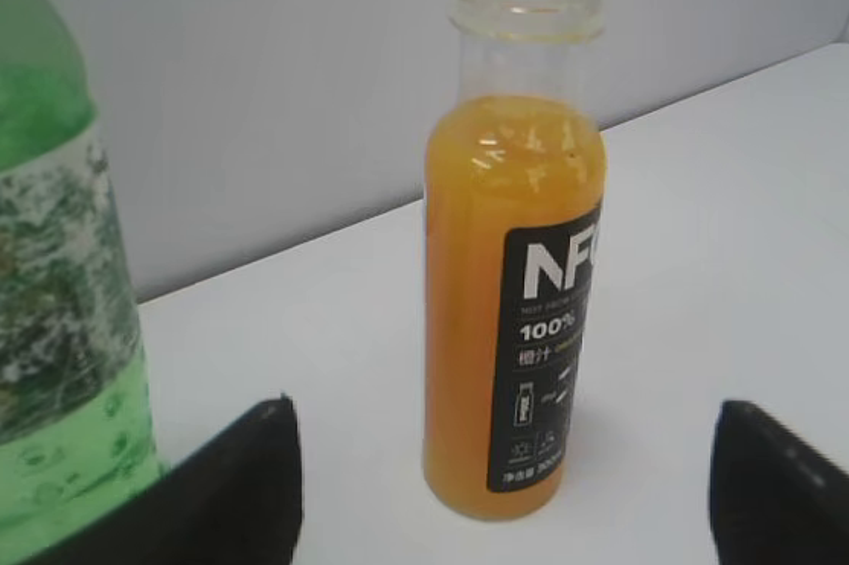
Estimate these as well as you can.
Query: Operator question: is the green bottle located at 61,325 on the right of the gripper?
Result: no
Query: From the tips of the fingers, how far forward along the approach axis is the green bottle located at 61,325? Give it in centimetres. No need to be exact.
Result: 3cm
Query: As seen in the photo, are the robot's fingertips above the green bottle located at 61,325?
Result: no
